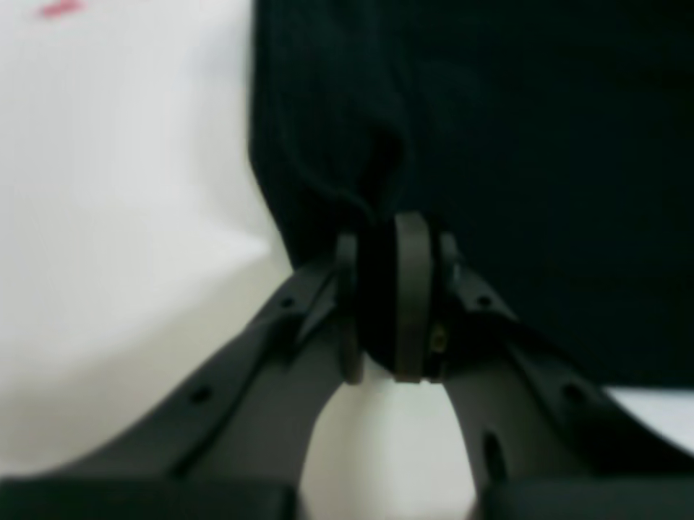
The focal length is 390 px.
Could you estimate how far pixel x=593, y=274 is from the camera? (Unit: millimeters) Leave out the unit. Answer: 129
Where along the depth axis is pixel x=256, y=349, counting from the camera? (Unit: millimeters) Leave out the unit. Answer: 73
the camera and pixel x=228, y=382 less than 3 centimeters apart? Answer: No.
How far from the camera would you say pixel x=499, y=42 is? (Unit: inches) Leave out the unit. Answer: 6
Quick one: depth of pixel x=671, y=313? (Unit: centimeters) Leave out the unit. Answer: 12
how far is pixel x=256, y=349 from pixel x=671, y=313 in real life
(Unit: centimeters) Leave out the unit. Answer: 14
